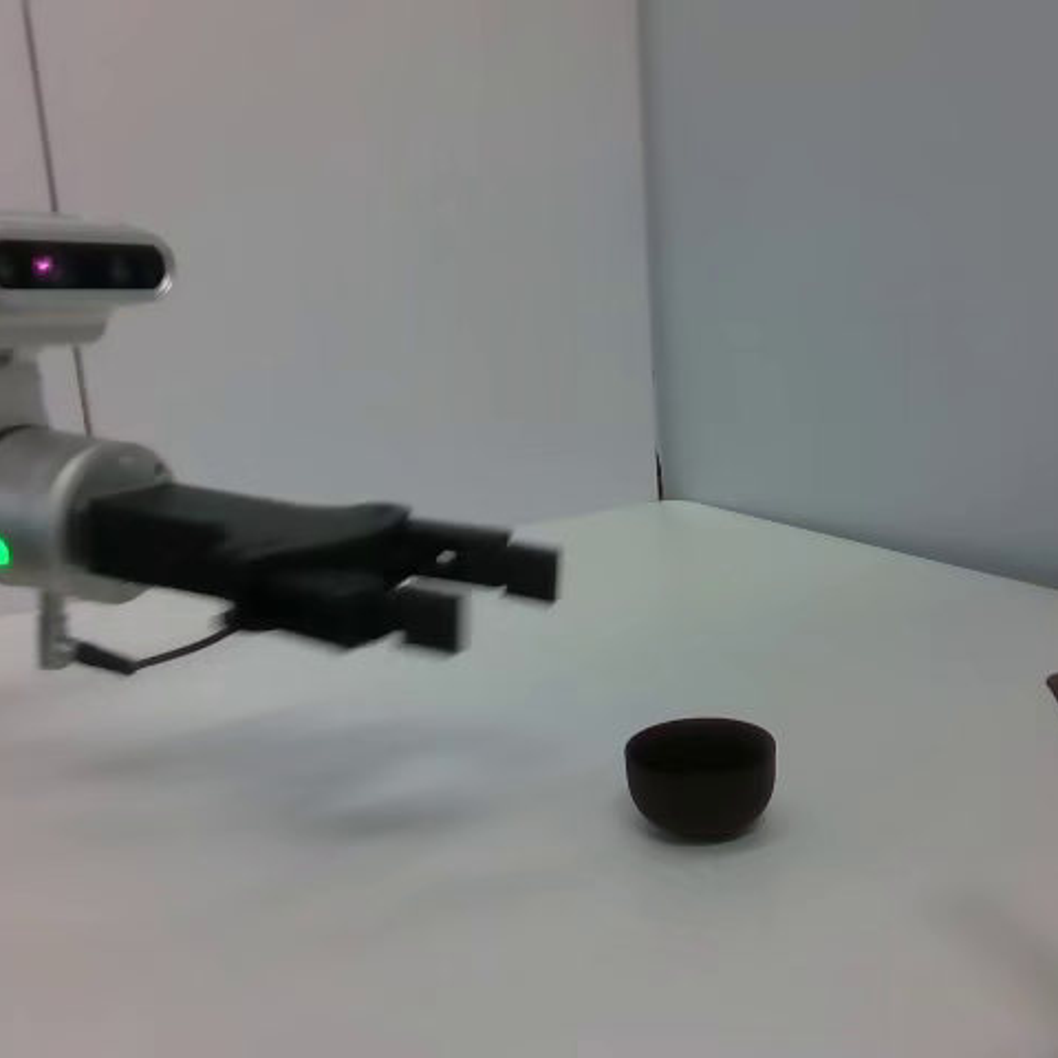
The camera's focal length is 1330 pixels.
(1) Any idea how wide the teacup at x=704, y=772 is?
Solution: It's about 4.9 centimeters across.
(2) How far does the teacup at x=704, y=772 lie from the point of view of this shot?
Solution: The camera is 45.8 centimeters from the teacup at x=704, y=772.
